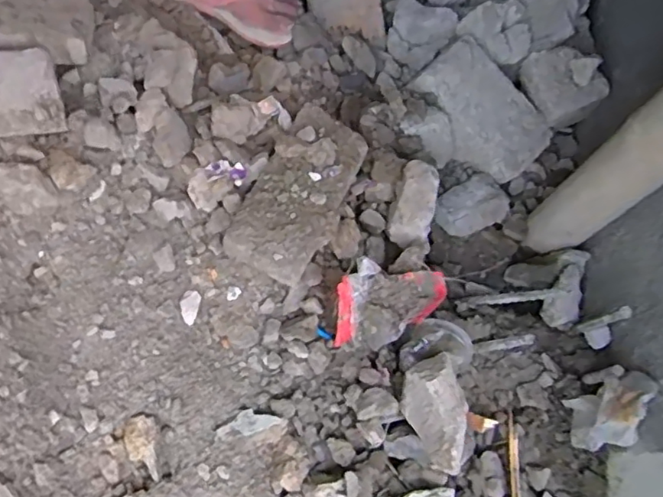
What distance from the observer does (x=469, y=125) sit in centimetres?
84.0

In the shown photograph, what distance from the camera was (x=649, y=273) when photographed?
0.688 meters

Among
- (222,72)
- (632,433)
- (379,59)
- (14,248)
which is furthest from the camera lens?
(379,59)

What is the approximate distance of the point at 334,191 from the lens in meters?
0.713

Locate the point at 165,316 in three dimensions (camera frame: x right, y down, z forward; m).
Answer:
(-0.194, 0.079, 0.685)

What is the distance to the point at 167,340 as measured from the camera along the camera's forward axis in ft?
2.207

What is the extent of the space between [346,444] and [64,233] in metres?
0.422

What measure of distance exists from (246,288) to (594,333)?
0.417 m

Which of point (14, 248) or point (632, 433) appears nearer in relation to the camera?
point (632, 433)

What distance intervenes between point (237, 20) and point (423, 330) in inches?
20.80

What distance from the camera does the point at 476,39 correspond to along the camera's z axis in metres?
0.867

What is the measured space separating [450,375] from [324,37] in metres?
0.519

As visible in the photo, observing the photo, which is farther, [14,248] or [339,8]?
[339,8]

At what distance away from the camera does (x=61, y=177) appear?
0.693m

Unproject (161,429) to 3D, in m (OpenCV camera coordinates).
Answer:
(-0.184, 0.196, 0.636)

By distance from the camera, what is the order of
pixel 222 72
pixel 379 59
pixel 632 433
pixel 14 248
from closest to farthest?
pixel 632 433 < pixel 14 248 < pixel 222 72 < pixel 379 59

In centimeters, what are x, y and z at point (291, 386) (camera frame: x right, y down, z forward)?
(-4.7, 16.3, 70.4)

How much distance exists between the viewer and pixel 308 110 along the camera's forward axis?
740 millimetres

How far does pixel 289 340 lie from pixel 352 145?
0.248 m

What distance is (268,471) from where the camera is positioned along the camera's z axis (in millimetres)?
650

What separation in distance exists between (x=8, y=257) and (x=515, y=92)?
0.701m

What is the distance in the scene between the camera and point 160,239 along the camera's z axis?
2.380 feet
